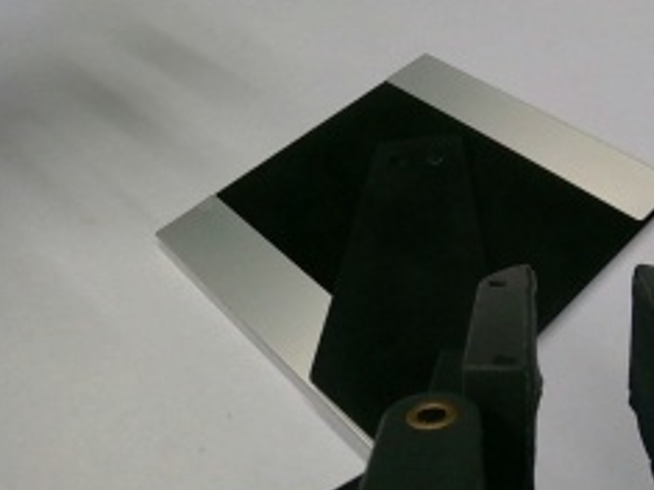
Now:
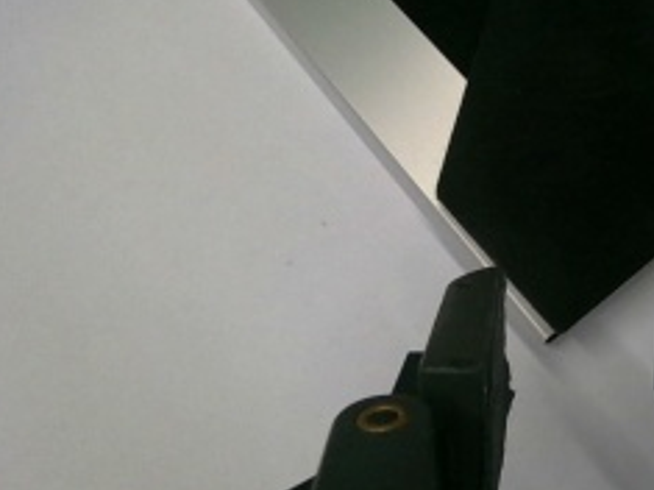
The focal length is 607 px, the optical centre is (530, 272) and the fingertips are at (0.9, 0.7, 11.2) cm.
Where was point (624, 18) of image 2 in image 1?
[441, 239]
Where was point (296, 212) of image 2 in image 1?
[206, 411]
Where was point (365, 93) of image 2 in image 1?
[260, 315]
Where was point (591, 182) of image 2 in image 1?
[424, 352]
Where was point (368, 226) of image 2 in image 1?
[262, 412]
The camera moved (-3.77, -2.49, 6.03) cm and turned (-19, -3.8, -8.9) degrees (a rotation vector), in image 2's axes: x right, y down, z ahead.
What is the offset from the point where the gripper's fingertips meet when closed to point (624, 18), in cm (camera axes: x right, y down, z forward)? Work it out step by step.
In image 1: (441, 239)
Lens distortion: small
Corrected for the turn = (441, 239) rotated by (19, 3.8, 8.9) degrees = (500, 16)
Disparity in x = 500 - 624 = -124 px
Pixels from centre = 500 - 530 = -30 px
Depth = (focal length * move right - pixels from centre * move ahead) / disparity = (607 * (-3.77) - (-30) * 6.03) / (-124) = (-2288.39 - (-180.9)) / (-124) = -2107.49 / (-124) = 17.0 cm
Right of the camera = (x - centre x) * depth / focal length = (624 - 530) * 17.0 / 607 = 2.6 cm
Down from the camera = (y - centre y) * depth / focal length = (18 - 272) * 17.0 / 607 = -7.1 cm
From the fingertips = (right, down, depth) - fingertips = (2.6, -7.1, 17.0) - (0.9, 0.7, 11.2) = (1.7, -7.8, 5.8) cm
Between the fingers? no
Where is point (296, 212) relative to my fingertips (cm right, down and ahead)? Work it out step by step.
In image 1: (206, 411)
Lens distortion: small
Corrected for the turn = (206, 411) rotated by (19, 3.8, 8.9) degrees = (257, 160)
Disparity in y = 160 - 212 = -52 px
Pixels from centre = 160 - 272 = -112 px
Depth = (focal length * move down - pixels from centre * move ahead) / disparity = (607 * (-2.49) - (-112) * 6.03) / (-52) = (-1511.43 - (-675.36)) / (-52) = -836.07 / (-52) = 16.1 cm
Right of the camera = (x - centre x) * depth / focal length = (296 - 530) * 16.1 / 607 = -6.2 cm
Down from the camera = (y - centre y) * depth / focal length = (212 - 272) * 16.1 / 607 = -1.6 cm
From the fingertips = (right, down, depth) - fingertips = (-6.2, -1.6, 16.1) - (0.9, 0.7, 11.2) = (-7.1, -2.3, 4.9) cm
Between the fingers? no
